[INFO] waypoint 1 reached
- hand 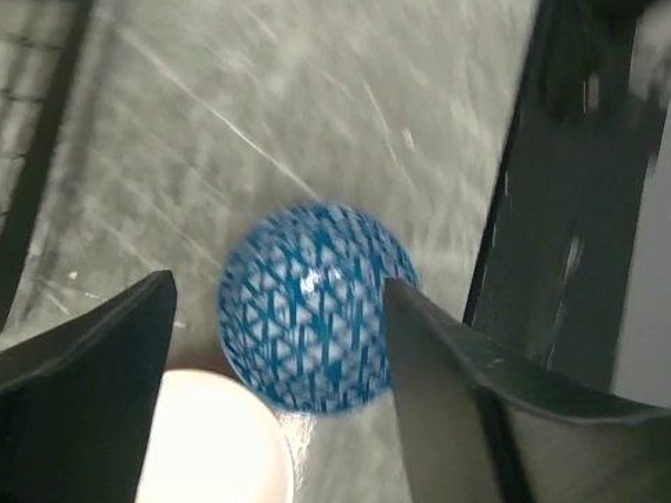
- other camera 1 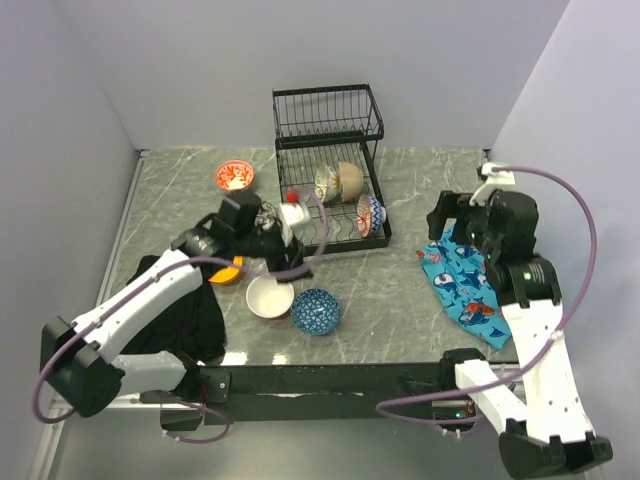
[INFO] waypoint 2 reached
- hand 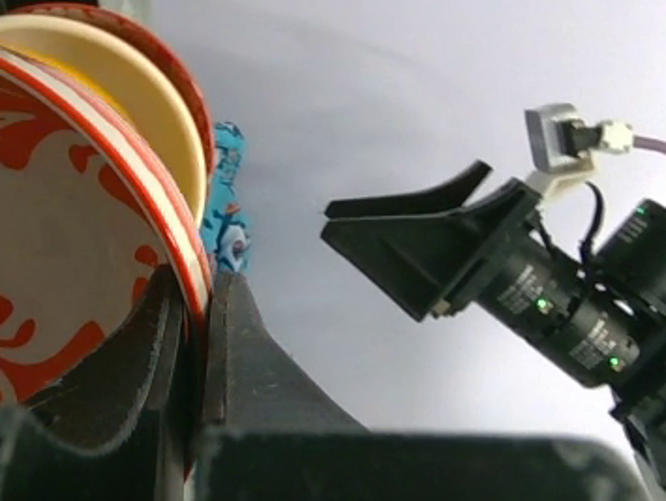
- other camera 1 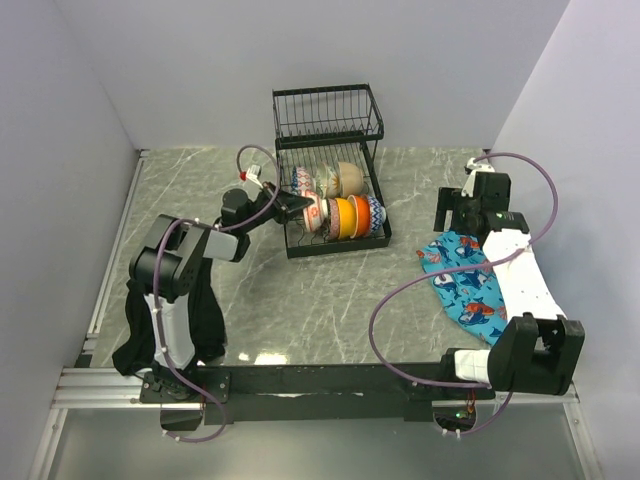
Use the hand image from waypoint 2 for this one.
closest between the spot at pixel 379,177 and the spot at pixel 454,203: The spot at pixel 454,203.
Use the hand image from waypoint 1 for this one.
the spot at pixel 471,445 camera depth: 0.076 metres.
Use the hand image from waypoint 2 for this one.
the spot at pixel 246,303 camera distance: 0.122 metres.
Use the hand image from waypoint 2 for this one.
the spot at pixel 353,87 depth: 0.730 metres.
